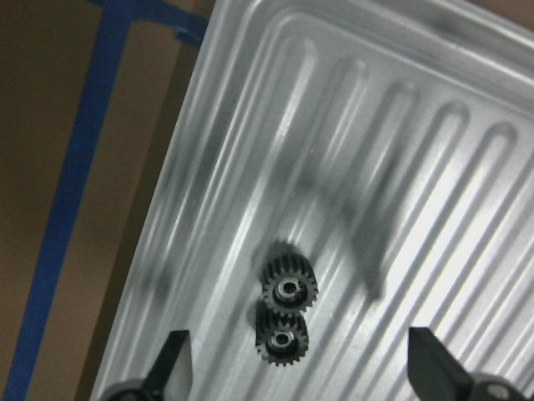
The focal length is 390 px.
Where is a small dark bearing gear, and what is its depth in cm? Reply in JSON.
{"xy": [282, 340], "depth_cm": 16.0}
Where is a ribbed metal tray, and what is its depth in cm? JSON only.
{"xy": [359, 133], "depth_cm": 14.0}
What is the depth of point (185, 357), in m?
0.137
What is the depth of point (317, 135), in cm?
14.0
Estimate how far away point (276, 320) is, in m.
0.154
